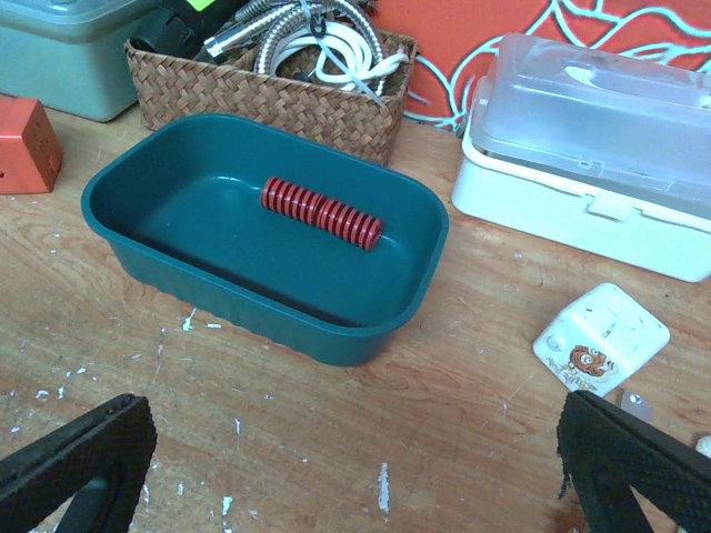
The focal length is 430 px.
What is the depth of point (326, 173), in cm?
37.2
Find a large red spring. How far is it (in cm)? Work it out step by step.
Pixel: (287, 199)
Endpoints: (264, 188), (378, 236)
Apparent size = √((378 − 264)² + (236 − 188)²) = 124 px
Physical size ≈ 10.8 cm
Depth = focal length × physical size ÷ apparent size = 430 × 10.8 ÷ 124 = 37.5 cm
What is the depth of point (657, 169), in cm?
34.1
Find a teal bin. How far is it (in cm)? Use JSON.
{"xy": [181, 217], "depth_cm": 37.0}
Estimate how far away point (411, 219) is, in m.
0.359
